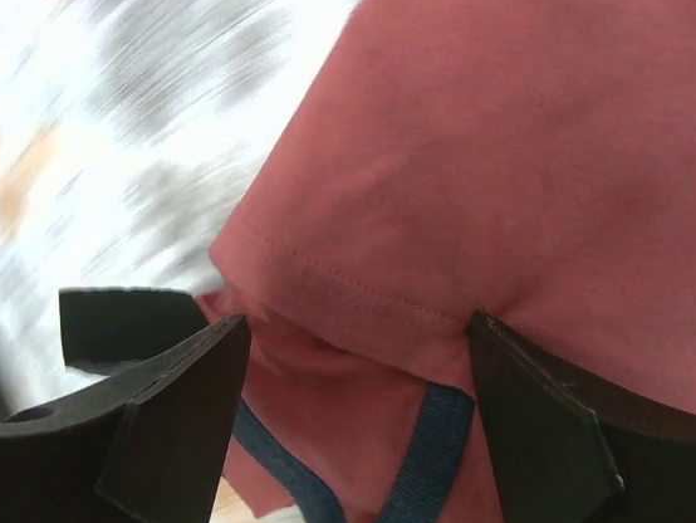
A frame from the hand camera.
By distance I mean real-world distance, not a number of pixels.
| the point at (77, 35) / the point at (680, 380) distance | 26.7 centimetres. |
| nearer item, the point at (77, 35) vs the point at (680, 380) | The point at (680, 380). |
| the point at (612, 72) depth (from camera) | 12.2 centimetres. |
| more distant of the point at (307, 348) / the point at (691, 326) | The point at (307, 348). |
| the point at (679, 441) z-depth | 5.1 centimetres. |
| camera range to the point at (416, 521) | 14.7 centimetres. |
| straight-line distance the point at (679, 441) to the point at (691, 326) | 8.4 centimetres. |
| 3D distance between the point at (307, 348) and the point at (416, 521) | 6.2 centimetres. |
